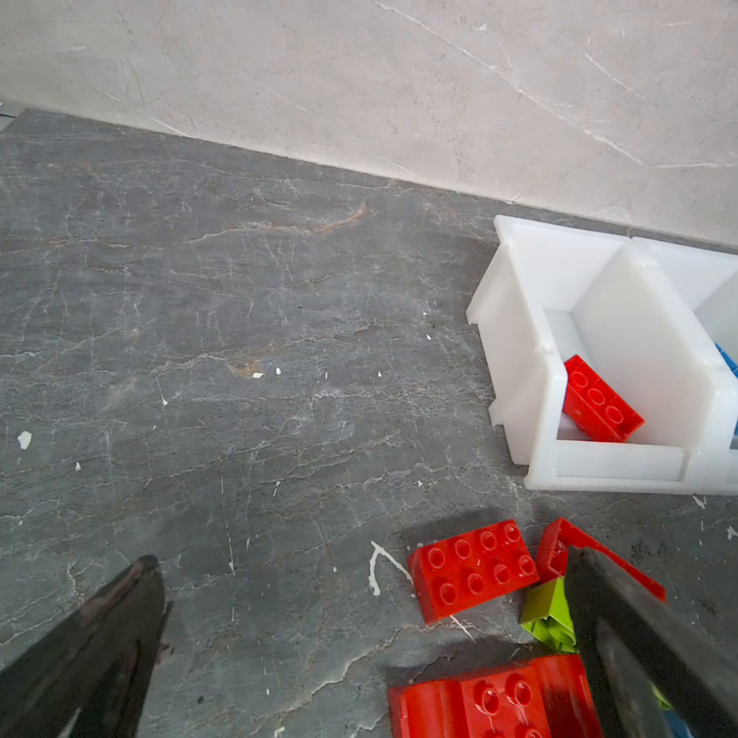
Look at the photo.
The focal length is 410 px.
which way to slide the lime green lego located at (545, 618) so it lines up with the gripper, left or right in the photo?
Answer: Left.
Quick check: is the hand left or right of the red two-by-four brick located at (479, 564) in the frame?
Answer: Left.
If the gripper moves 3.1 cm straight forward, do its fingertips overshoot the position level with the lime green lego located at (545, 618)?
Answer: Nope.
